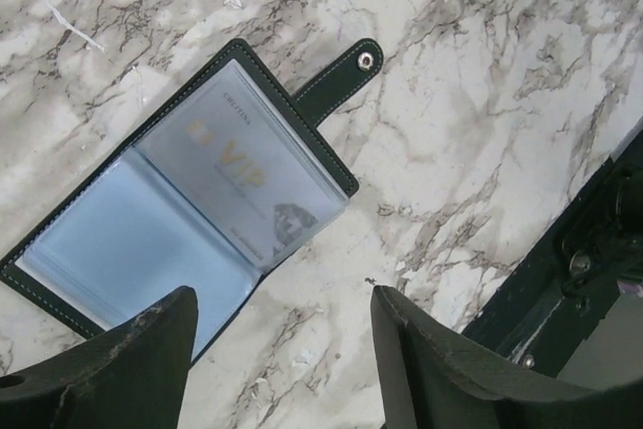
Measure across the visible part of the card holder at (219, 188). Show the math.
Physical size ≈ 21.2 cm
Edges: (76, 331), (373, 41)
Size in pixels = √((373 - 76)² + (331 - 41)²) = 415 px
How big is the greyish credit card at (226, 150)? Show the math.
Physical size ≈ 9.3 cm
Edges: (183, 101), (305, 241)
Size in pixels = √((305 - 183)² + (241 - 101)²) = 186 px
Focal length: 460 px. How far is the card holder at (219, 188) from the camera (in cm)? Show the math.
Depth = focal length × physical size / size in pixels = 460 × 21.2 / 415 = 23.5 cm
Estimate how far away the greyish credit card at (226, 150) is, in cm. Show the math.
Depth = focal length × physical size / size in pixels = 460 × 9.3 / 186 = 23.0 cm
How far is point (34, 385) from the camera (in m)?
0.07
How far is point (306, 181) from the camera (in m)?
0.24
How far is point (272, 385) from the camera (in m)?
0.28
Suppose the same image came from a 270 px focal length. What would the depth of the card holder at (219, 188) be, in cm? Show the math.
Depth = focal length × physical size / size in pixels = 270 × 21.2 / 415 = 13.8 cm
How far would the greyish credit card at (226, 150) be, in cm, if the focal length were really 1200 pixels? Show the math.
Depth = focal length × physical size / size in pixels = 1200 × 9.3 / 186 = 60.0 cm
